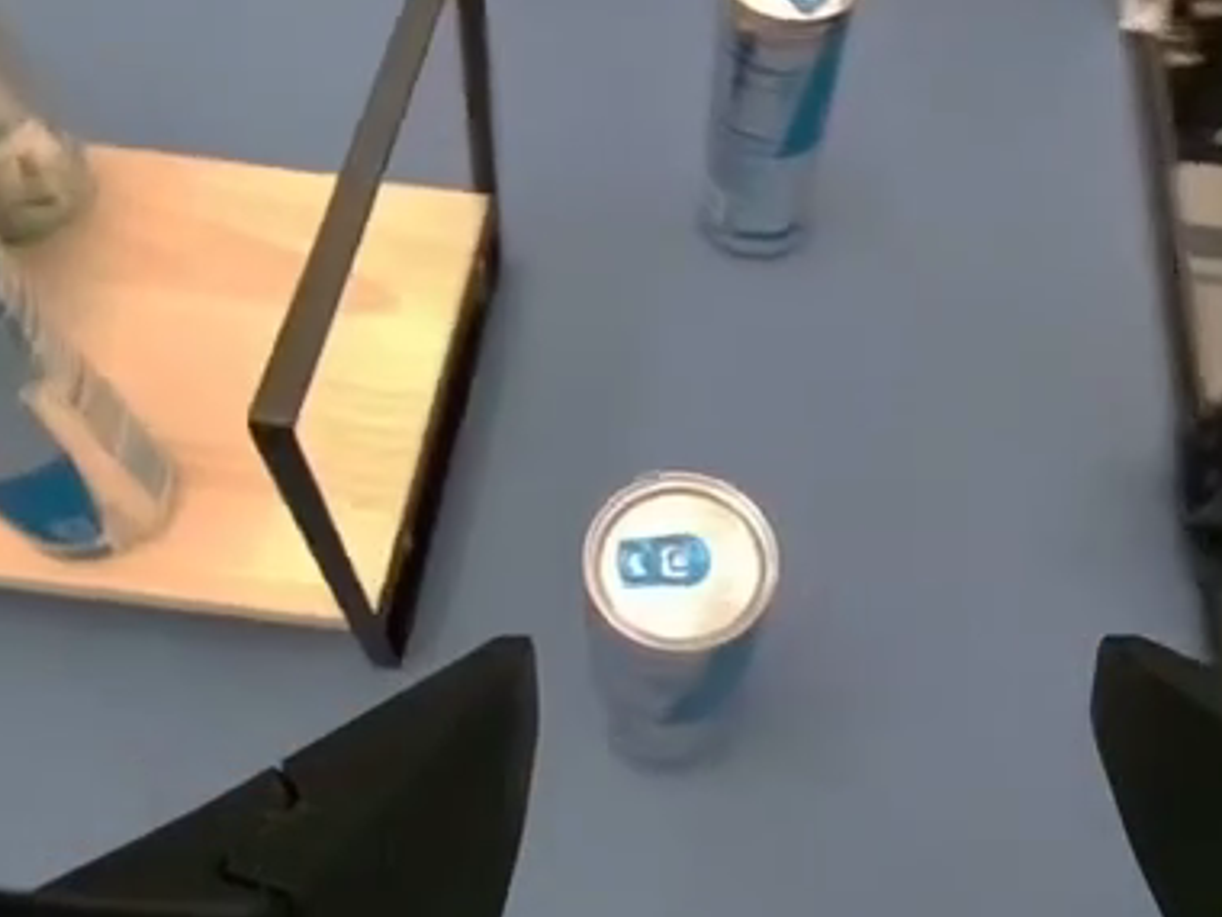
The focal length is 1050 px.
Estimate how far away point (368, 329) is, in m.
0.43
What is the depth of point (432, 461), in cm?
43.9
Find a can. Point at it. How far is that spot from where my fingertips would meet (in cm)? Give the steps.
Where the fingertips would meet: at (816, 688), depth ≈ 11.0 cm
Can: at (673, 603), depth ≈ 31.6 cm
Ahead = object depth - fingertip depth = 31.6 - 11.0 = 20.6 cm
Right of the fingertips ≈ -2.4 cm
Down from the fingertips ≈ 1.0 cm
Straight-line distance = √(ahead² + right² + down²) = √(20.6² + (-2.4)² + 1.0²) = 20.8 cm
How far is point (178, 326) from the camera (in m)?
0.42
